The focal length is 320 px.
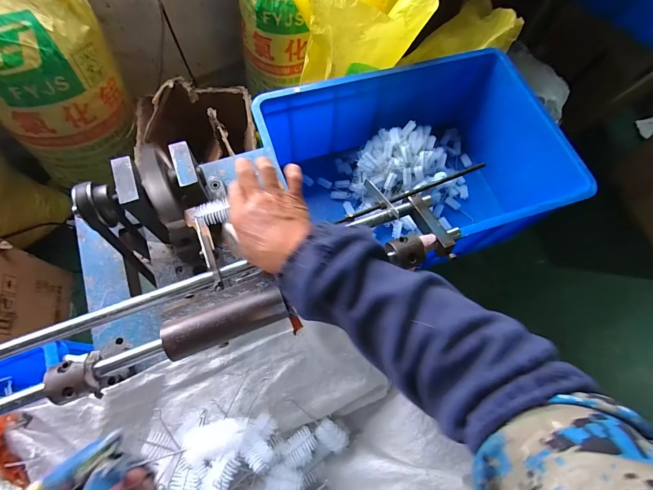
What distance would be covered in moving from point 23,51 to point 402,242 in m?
0.93

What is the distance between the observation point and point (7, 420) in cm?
33.4

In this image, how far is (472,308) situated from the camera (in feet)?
0.85

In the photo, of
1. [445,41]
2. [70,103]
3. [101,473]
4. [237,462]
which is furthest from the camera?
[445,41]

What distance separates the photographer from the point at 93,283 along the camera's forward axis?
1.428ft

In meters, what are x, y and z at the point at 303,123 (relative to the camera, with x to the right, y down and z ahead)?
(-0.055, -0.287, 0.750)

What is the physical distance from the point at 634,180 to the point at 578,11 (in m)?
0.63

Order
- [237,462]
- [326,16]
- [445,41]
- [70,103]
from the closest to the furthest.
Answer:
[237,462] → [326,16] → [70,103] → [445,41]

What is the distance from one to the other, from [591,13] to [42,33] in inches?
58.93

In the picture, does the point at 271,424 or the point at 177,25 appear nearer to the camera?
the point at 271,424

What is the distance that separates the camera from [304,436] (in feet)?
1.24

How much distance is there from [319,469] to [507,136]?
813 millimetres

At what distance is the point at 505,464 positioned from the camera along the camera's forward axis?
198mm

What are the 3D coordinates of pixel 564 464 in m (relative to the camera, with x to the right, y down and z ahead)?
(0.127, 0.117, 0.169)

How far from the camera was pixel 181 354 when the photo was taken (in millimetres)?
308

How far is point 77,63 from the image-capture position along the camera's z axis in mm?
764

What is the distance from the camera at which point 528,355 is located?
220 millimetres

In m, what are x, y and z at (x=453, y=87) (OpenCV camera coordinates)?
(0.326, -0.406, 0.818)

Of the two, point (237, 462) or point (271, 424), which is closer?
point (237, 462)

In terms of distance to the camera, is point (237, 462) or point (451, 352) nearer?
point (451, 352)

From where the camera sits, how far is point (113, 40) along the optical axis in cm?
95.7

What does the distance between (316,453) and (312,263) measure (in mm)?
283

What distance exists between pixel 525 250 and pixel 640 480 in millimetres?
1015
